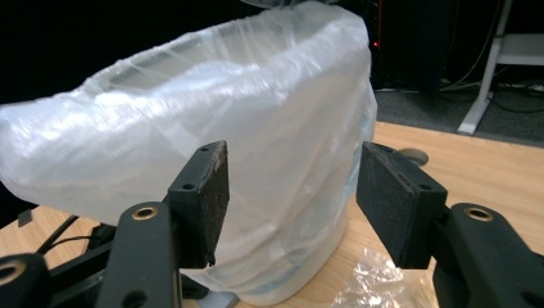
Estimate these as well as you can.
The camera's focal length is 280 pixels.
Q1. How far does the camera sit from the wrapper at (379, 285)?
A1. I'd say 11.2 in.

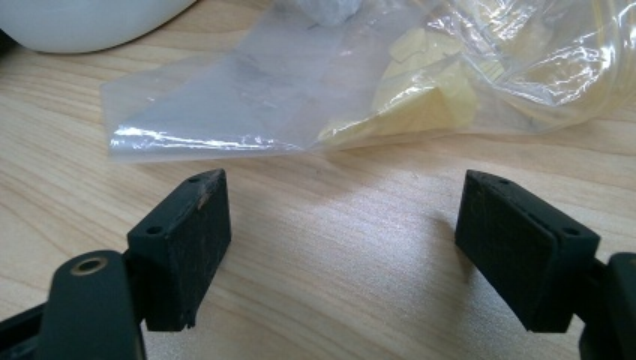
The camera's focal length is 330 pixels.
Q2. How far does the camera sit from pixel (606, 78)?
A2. I'd say 4.0 in.

